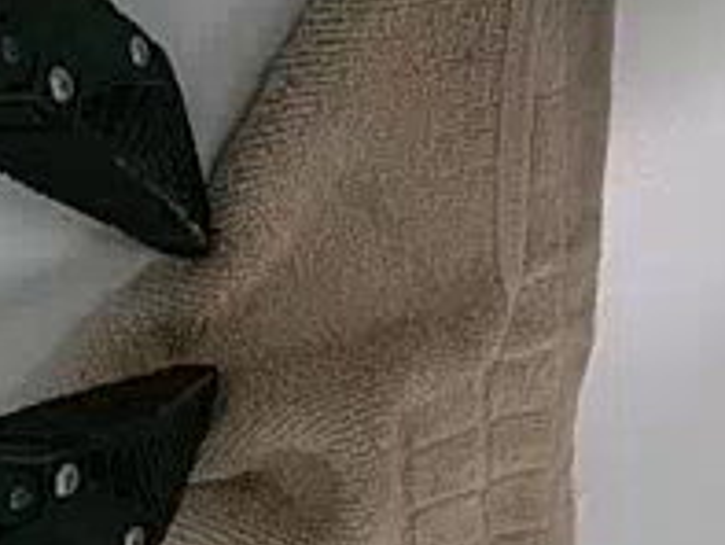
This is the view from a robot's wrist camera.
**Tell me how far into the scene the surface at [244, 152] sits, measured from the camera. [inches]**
8.0 inches

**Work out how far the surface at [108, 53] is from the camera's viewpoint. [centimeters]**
16.5 centimeters

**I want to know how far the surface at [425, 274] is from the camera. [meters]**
0.241 meters

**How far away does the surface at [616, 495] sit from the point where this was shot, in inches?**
13.2 inches

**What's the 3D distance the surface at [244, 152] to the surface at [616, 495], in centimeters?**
23.0 centimeters

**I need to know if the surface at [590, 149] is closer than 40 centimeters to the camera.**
Yep

